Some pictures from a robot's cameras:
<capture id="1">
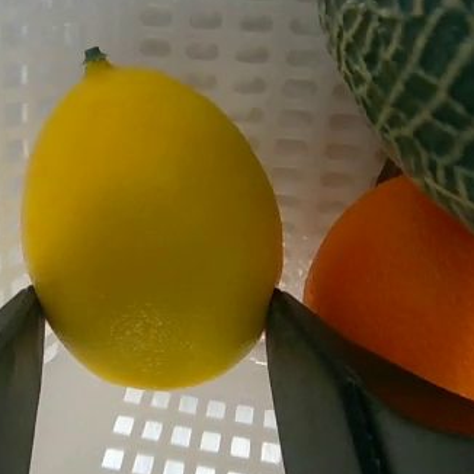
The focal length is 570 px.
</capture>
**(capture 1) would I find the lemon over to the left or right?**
left

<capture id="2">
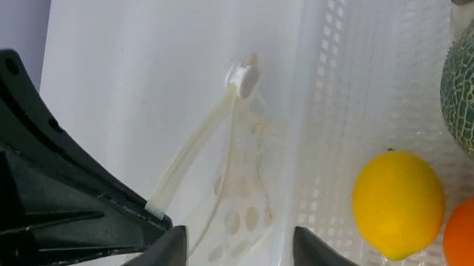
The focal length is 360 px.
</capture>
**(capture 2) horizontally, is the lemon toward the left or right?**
right

